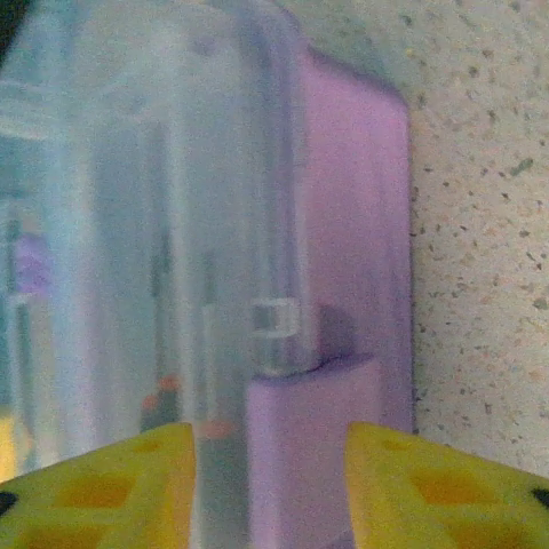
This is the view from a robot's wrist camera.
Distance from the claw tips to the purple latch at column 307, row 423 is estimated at 2.6 centimeters.
